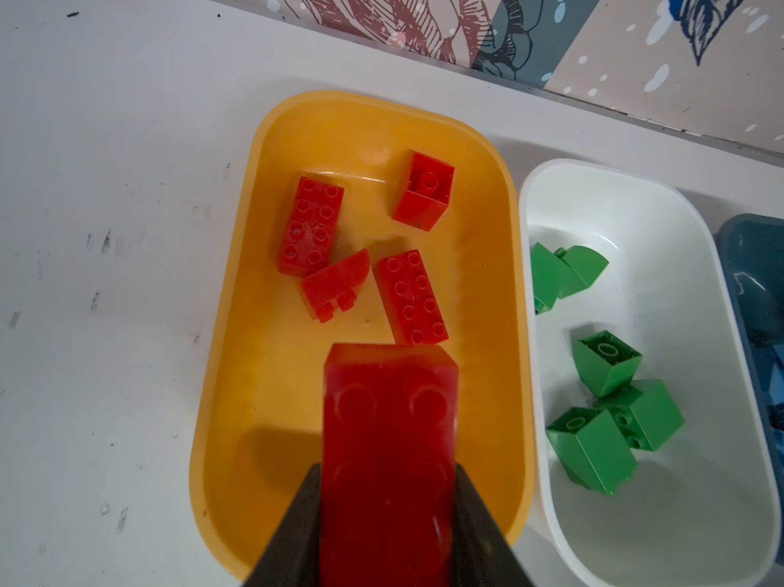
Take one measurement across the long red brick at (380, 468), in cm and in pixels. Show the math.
True size ≈ 3.0 cm
Edges: (322, 467), (454, 471)
Size in pixels = √((454 - 322)² + (471 - 467)²) = 132 px
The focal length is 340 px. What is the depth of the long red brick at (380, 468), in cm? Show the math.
Distance from the camera = focal length · true size / size in pixels = 340 · 3.0 / 132 = 7.7 cm
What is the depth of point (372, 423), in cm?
7.4
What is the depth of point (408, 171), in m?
0.235
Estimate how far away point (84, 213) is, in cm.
21.8
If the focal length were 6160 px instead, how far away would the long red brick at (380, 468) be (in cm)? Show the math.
Distance from the camera = focal length · true size / size in pixels = 6160 · 3.0 / 132 = 140.0 cm
